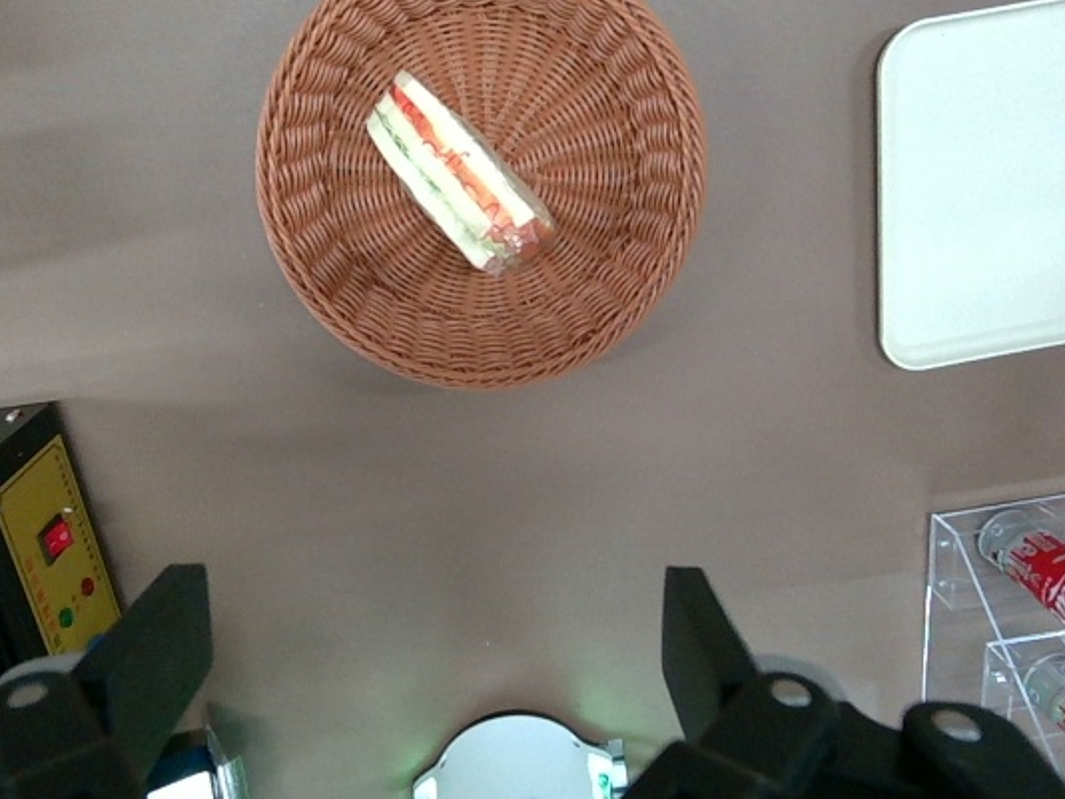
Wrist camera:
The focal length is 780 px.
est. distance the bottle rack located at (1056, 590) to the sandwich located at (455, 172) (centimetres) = 55.8
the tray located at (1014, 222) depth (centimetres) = 59.1
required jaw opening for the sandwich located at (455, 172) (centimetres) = 5.4
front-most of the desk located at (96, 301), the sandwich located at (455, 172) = sandwich
